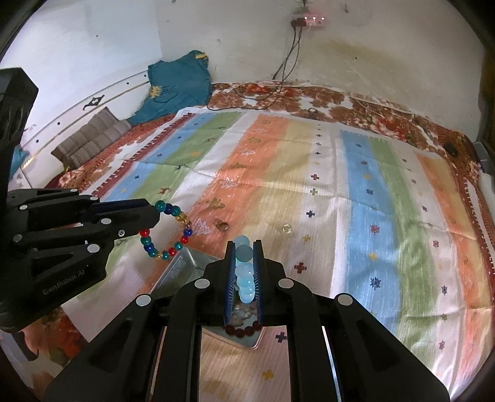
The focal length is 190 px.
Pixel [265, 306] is 0.201 meters above the bed.
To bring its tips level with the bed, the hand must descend 0.160 meters.
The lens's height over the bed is 0.280 meters.
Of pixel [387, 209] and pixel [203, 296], pixel [203, 296] is higher.
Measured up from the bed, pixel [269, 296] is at 0.199 meters.
